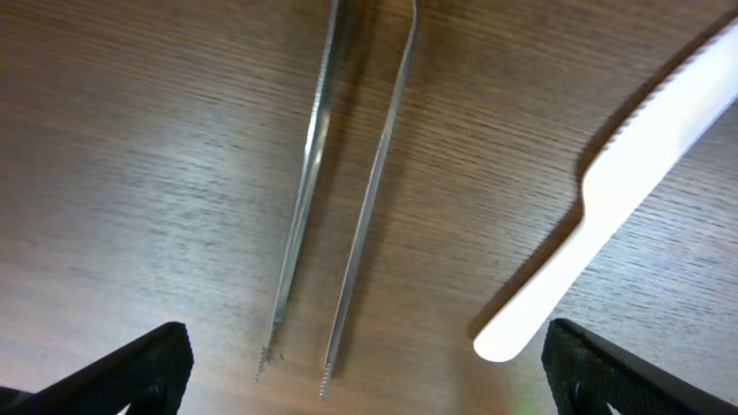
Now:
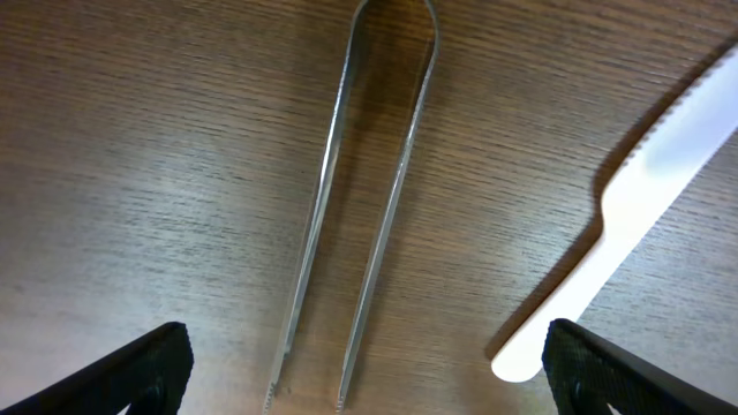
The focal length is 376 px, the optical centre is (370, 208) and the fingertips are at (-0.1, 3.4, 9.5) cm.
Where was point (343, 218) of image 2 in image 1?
[332, 189]
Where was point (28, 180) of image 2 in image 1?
[41, 139]
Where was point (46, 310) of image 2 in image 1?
[58, 265]
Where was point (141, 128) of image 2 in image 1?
[145, 94]
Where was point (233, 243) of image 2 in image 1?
[229, 210]
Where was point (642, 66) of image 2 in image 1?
[625, 50]
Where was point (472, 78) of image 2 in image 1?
[456, 57]
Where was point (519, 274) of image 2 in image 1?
[502, 255]
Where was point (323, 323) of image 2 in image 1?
[313, 293]
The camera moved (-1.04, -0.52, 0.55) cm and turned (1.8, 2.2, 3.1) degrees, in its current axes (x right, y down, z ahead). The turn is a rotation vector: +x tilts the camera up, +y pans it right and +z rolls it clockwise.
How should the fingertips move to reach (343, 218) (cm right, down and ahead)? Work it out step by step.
Match in image 1: (332, 189)
Lens distortion: small
With the camera's turn undone = (332, 189) rotated by (-1.8, -2.2, -3.1) degrees = (317, 203)
Parallax in x = 317 − 343 = -26 px
Pixels from centre = 317 − 370 = -53 px
Depth = (focal length × move right − pixels from centre × move ahead) ÷ parallax = (376 × (-1.04) − (-53) × 0.55) ÷ (-26) = (-391.04 − (-29.15)) ÷ (-26) = -361.89 ÷ (-26) = 13.9 cm
Right of the camera = (x − centre x) × depth ÷ focal length = (343 − 370) × 13.9 ÷ 376 = -1.0 cm
Down from the camera = (y − centre y) × depth ÷ focal length = (218 − 208) × 13.9 ÷ 376 = 0.4 cm
From the fingertips = (right, down, depth) − fingertips = (-1.0, 0.4, 13.9) − (-0.1, 3.4, 9.5) = (-0.9, -3.0, 4.4) cm
If I closed now, would that point be between the fingertips? no
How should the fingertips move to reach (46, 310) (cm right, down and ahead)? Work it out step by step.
Match in image 1: (58, 265)
Lens distortion: small
With the camera's turn undone = (58, 265) rotated by (-1.8, -2.2, -3.1) degrees = (35, 297)
Parallax in y = 297 − 310 = -13 px
Pixels from centre = 297 − 208 = 89 px
Depth = (focal length × move down − pixels from centre × move ahead) ÷ parallax = (376 × (-0.52) − 89 × 0.55) ÷ (-13) = (-195.52 − 48.95) ÷ (-13) = -244.47 ÷ (-13) = 18.8 cm
Right of the camera ≈ -16.4 cm
Down from the camera ≈ 5.2 cm
From the fingertips = (right, down, depth) − fingertips = (-16.4, 5.2, 18.8) − (-0.1, 3.4, 9.5) = (-16.3, 1.8, 9.3) cm
If I closed now, would that point be between the fingertips? no
